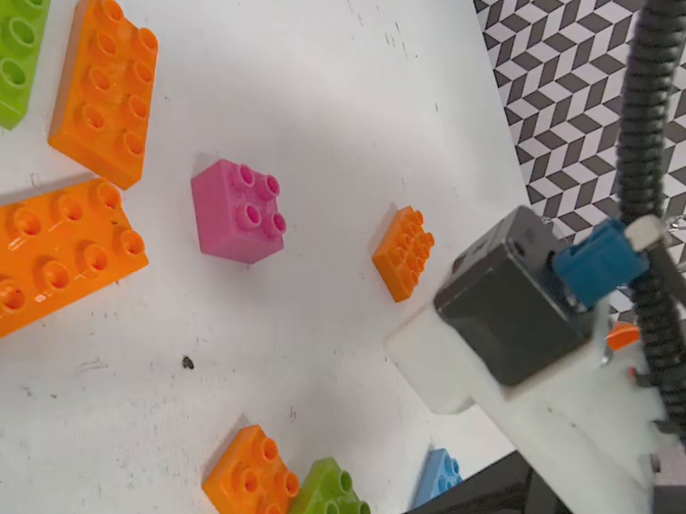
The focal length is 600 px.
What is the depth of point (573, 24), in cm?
71.0
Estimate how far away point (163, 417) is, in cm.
21.2
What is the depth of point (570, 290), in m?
0.158
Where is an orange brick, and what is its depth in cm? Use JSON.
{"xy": [19, 259], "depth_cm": 17.4}
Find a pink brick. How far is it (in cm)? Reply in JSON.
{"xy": [240, 221], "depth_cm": 23.9}
